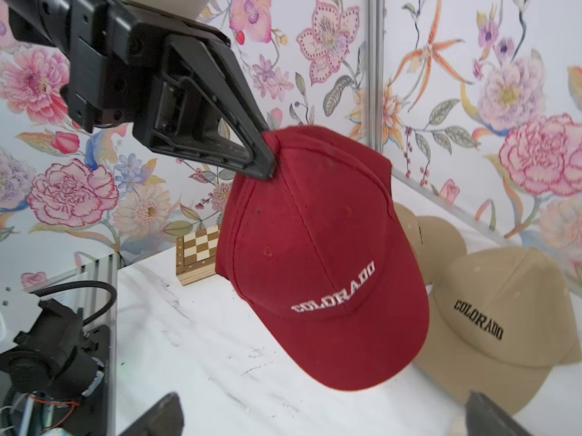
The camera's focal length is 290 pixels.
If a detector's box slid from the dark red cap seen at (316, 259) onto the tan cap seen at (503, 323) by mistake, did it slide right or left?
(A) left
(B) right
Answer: (B)
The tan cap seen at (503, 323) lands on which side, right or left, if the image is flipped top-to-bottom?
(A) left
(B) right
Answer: (B)
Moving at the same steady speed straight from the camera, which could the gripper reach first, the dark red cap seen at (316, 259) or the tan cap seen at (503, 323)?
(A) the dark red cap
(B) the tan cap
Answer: (A)
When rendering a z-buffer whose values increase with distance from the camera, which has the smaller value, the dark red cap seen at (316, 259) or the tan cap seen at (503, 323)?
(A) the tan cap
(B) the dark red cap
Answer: (B)
